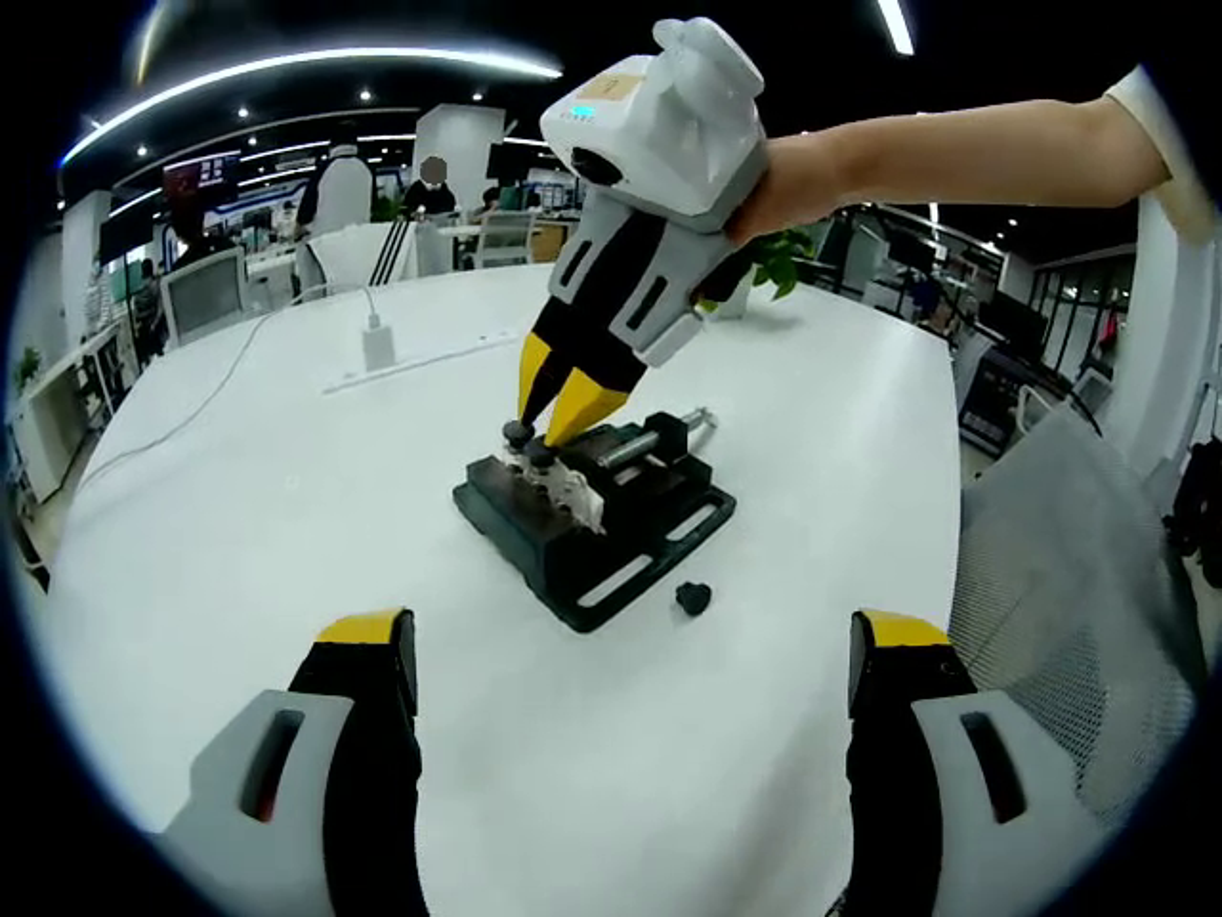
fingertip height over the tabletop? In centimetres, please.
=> 7.2
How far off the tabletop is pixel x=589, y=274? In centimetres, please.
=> 15.1
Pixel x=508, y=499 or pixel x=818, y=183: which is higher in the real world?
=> pixel x=818, y=183
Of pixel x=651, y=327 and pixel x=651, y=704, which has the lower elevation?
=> pixel x=651, y=704
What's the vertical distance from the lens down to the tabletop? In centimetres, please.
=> 18.3
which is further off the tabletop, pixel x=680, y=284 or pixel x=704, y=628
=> pixel x=680, y=284
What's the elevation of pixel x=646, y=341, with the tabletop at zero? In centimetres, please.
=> 13.0
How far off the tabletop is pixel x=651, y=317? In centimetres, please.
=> 14.0
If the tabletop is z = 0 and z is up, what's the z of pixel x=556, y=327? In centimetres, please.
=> 12.3
